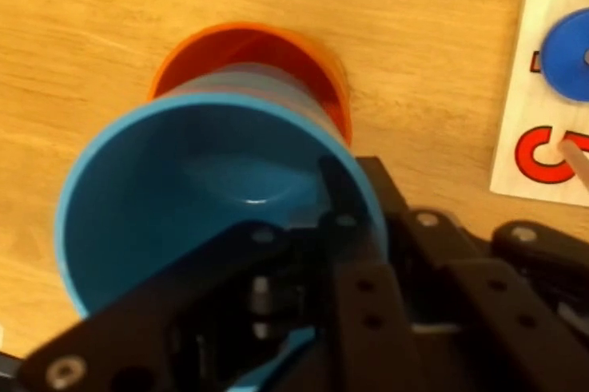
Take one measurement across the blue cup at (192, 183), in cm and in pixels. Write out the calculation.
Actual size ≈ 7.0 cm
Edges: (57, 214), (346, 148)
Size in pixels = √((346 - 57)² + (214 - 148)²) = 296 px
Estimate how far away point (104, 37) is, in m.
0.30
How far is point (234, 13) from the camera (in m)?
0.28
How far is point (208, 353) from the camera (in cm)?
10.5
